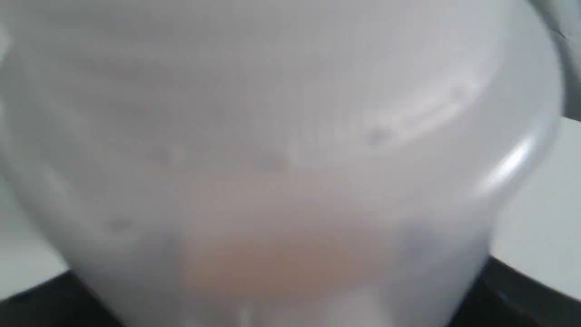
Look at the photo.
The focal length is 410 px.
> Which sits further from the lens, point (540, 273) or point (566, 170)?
Farther: point (566, 170)
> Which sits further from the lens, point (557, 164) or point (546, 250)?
Point (557, 164) is further away.
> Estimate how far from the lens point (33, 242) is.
The depth is 302 mm.
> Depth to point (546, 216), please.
About 323 mm from the camera.
